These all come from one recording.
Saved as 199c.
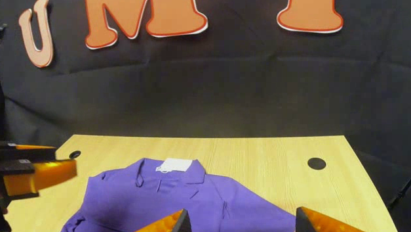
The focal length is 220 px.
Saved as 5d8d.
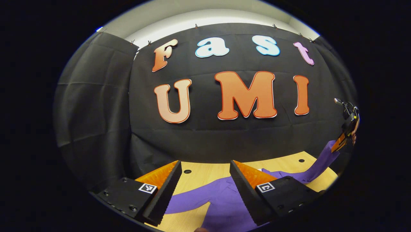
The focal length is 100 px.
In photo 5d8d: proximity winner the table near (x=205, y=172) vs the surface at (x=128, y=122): table near (x=205, y=172)
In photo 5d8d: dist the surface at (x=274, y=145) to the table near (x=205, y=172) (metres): 0.56
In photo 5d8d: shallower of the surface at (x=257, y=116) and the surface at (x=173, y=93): surface at (x=257, y=116)
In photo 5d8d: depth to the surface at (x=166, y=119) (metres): 0.75
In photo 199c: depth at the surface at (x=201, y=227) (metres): 0.37
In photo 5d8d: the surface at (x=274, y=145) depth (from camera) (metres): 0.61
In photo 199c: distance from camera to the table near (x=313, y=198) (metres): 0.40
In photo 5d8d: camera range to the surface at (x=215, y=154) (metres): 0.74
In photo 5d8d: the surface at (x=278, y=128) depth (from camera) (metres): 0.58
